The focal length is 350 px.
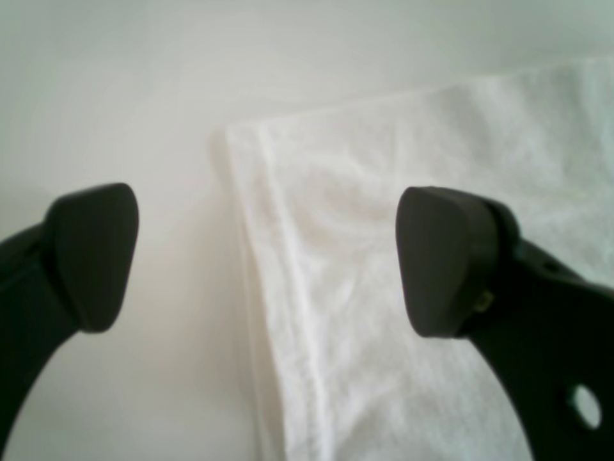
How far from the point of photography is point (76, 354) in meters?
0.15

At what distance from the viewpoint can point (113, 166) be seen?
0.15 metres

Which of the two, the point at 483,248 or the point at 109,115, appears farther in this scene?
the point at 109,115

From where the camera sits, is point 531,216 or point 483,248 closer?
point 483,248

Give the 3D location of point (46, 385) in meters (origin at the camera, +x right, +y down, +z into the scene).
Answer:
(-0.120, 0.072, 0.148)

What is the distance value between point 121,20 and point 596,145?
21.7 centimetres

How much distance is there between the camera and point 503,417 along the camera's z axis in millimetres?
139

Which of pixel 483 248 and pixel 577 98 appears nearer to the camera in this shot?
pixel 483 248

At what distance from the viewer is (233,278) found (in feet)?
0.49

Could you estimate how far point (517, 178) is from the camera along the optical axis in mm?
149

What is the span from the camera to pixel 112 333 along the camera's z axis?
0.486ft

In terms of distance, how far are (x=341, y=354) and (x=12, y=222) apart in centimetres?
16.6

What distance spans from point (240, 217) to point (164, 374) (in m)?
0.08

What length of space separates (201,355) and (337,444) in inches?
2.60

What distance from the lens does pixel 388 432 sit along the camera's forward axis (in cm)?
14.1

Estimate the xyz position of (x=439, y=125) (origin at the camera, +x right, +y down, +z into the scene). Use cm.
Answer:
(5.4, -4.4, 15.1)

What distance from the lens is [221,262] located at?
0.489 ft

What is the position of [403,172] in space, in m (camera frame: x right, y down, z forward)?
(0.040, -0.024, 0.150)

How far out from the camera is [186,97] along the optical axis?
0.515ft

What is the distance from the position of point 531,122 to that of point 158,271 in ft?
0.56

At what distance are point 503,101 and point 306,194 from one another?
0.09 metres
